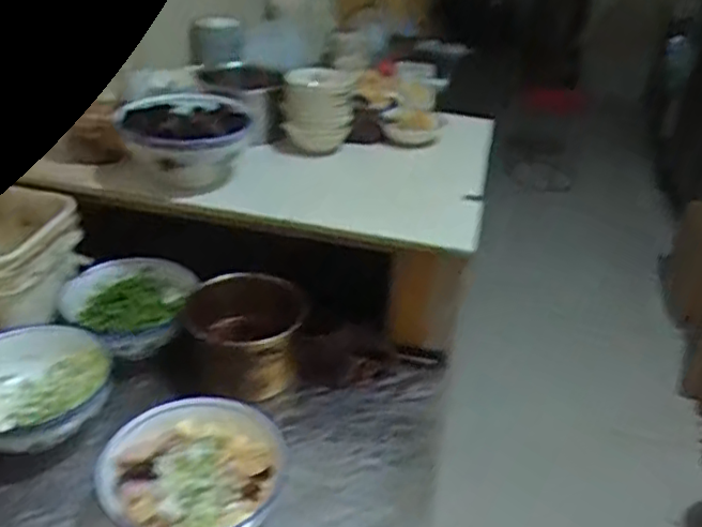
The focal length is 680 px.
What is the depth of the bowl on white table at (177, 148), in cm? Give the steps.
Opposite edges: (115, 126), (256, 126)
Real span ~ 21.4 cm
Span in the image = 256 - 115 = 141 px
Depth = focal length * real span / span in the image = 680 * 21.4 / 141 = 103.2 cm
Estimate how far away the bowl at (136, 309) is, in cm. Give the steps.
Opposite edges: (61, 289), (194, 289)
Real span ~ 20.0 cm
Span in the image = 194 - 61 = 133 px
Depth = focal length * real span / span in the image = 680 * 20.0 / 133 = 102.3 cm
